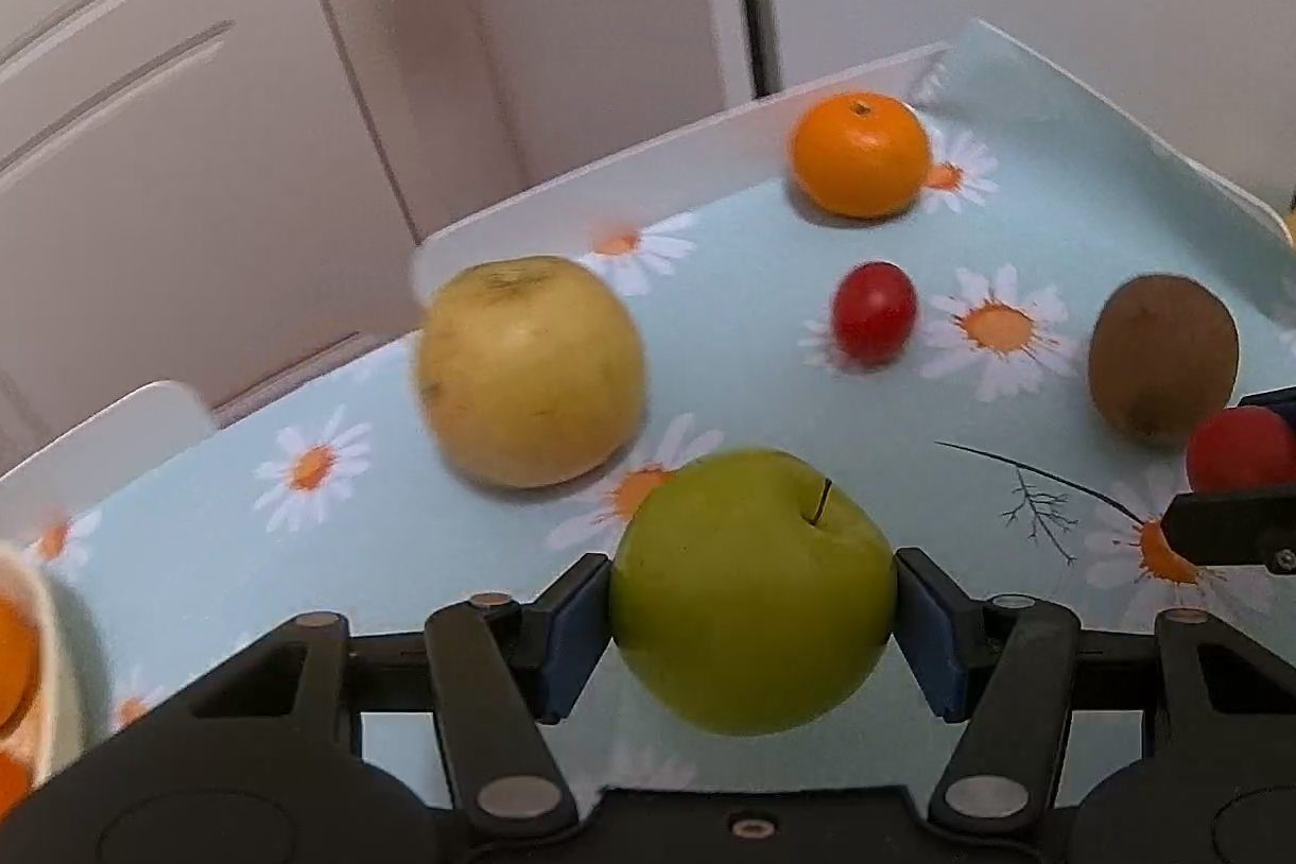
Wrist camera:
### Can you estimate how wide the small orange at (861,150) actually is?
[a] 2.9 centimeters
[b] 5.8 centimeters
[b]

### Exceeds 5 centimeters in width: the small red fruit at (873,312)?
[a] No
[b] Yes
[a]

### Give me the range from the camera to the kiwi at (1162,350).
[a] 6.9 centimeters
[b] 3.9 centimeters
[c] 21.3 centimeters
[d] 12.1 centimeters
[c]

